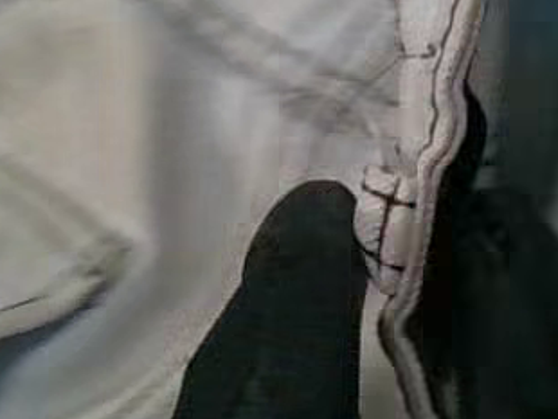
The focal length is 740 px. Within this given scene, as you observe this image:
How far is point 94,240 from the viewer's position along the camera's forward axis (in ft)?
0.449

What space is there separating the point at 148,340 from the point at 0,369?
0.029 meters

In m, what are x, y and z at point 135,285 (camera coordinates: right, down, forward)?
(-0.024, 0.013, 0.128)

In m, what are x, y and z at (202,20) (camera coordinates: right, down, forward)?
(-0.014, -0.034, 0.134)

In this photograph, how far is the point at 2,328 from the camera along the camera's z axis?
13.7 cm

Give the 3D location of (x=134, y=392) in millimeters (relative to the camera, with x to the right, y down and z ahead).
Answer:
(-24, 31, 128)

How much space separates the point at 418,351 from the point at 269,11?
0.070 meters

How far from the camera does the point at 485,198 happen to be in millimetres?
74

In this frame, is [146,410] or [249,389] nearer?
[249,389]

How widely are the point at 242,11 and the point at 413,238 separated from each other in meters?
0.069

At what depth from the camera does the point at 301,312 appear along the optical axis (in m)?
0.069

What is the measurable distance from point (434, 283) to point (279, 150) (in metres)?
0.053

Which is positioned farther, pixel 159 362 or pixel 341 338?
pixel 159 362

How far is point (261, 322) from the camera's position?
6.8 centimetres

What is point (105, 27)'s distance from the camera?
0.144m

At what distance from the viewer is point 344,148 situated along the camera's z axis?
0.387ft

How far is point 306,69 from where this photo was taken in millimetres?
122

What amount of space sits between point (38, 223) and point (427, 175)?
0.102m

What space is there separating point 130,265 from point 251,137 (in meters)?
0.030

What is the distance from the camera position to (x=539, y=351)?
6.4 centimetres
